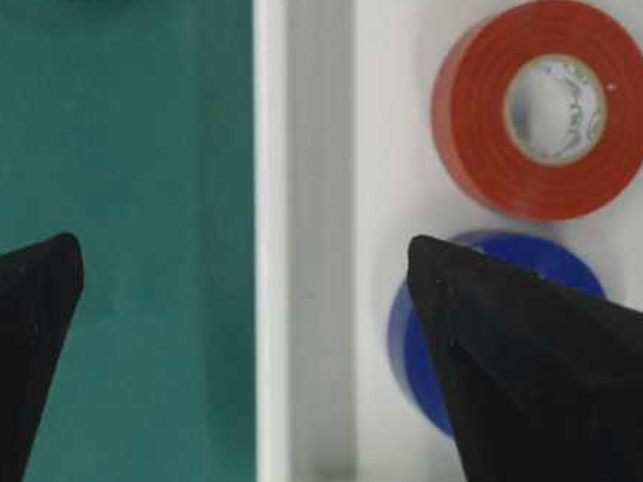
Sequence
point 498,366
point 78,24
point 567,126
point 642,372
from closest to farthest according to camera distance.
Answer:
point 642,372
point 498,366
point 78,24
point 567,126

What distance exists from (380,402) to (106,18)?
16.0 cm

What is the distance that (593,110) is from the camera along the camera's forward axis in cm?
32.5

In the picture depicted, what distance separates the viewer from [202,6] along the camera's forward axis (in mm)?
309

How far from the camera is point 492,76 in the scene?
12.29 inches

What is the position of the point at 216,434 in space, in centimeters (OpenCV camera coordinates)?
(-3.6, 6.6, 32.4)

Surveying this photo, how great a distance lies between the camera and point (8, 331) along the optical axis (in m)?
0.124

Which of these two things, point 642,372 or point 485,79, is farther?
point 485,79

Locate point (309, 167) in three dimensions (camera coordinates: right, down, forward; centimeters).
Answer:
(-0.4, -2.5, 31.9)

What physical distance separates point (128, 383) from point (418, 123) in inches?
5.18

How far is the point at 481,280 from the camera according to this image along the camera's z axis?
128mm

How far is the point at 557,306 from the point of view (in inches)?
4.53

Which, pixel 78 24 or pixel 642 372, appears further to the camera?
pixel 78 24

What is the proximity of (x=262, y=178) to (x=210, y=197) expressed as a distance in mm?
40

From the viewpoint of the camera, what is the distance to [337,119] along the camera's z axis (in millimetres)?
321

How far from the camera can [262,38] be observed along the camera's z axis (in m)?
0.275

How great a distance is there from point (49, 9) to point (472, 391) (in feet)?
0.712

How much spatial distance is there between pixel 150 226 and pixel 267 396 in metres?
0.070

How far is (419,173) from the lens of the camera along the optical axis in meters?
0.330

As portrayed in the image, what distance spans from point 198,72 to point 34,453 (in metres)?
0.137

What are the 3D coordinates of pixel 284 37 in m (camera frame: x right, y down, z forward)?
(-0.011, -0.059, 0.274)

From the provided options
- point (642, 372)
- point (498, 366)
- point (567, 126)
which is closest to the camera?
point (642, 372)
